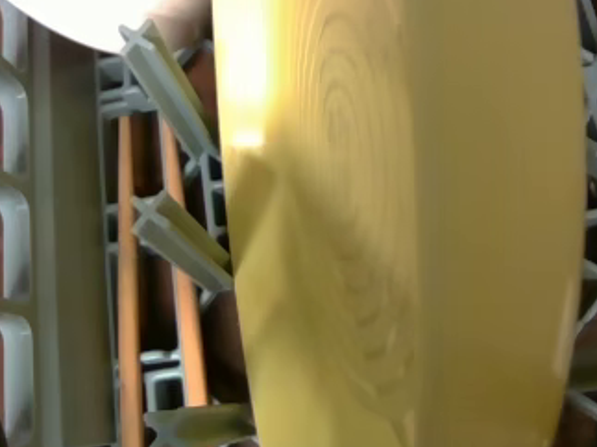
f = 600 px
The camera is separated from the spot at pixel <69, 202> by 211 mm.
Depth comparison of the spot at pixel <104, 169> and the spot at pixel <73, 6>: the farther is the spot at pixel <104, 169>.
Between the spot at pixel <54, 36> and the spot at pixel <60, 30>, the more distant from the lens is the spot at pixel <54, 36>.
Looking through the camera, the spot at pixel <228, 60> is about 192 mm away.
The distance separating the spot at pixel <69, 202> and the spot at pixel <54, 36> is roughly 65 mm.
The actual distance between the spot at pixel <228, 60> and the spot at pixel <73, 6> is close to 50 mm.
